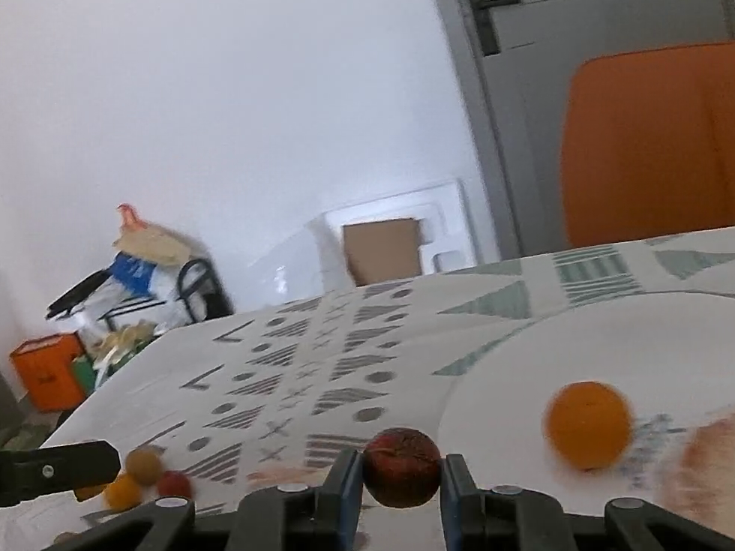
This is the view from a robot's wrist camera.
- Which side edge of the image is the orange near x=586, y=422 not nearer to than the reddish-brown fruit near x=403, y=459, right or left?
A: right
B: left
- B
- When the white plate near x=687, y=357 is dragged toward the photo's centre, which side of it trails, right or left?
A: left
B: right
- B
- Which side of the reddish-brown fruit near x=403, y=459 needs a block so the orange near x=586, y=422 can't slide sideways into it, right or left, from the camera's view?
A: right
B: left
- A
- If both sat the same distance from one lamp, which of the orange near x=586, y=422 or the reddish-brown fruit near x=403, y=459 would cast the smaller shadow?
A: the reddish-brown fruit
B: the orange
- A
